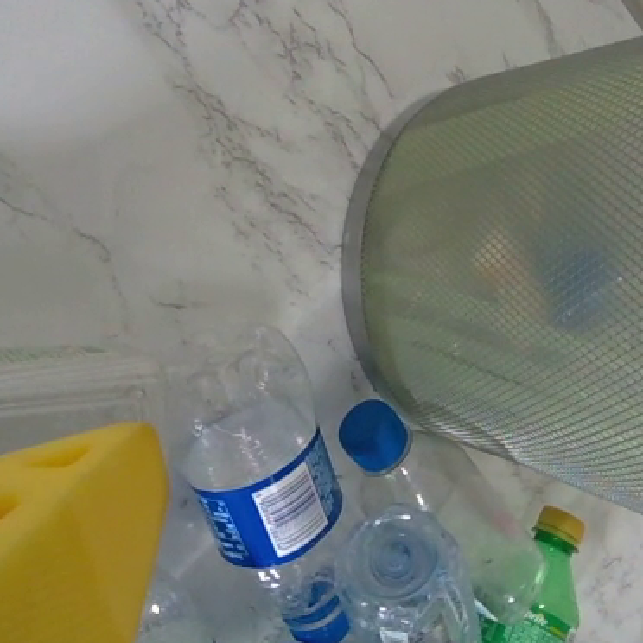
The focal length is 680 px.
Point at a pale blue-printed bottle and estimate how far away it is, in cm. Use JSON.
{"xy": [256, 462], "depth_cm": 25.8}
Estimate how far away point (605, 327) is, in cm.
23.5
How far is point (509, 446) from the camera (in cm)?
30.9
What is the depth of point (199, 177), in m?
0.297
